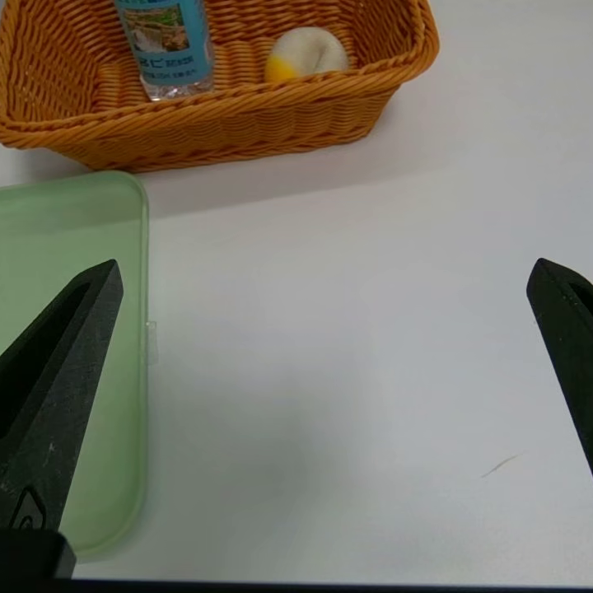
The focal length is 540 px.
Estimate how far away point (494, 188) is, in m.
0.379
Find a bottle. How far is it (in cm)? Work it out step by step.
Position in the image: (161, 38)
Edge pixels: (133, 51), (209, 35)
Size in the image = √((209 - 133)² + (51 - 35)²) = 78 px
Physical size ≈ 5.8 cm
Distance = focal length × physical size / size in the image = 540 × 5.8 / 78 = 40.2 cm
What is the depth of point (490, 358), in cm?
32.3
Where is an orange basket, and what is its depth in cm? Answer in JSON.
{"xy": [51, 68], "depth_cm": 41.6}
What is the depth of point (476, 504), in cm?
28.6
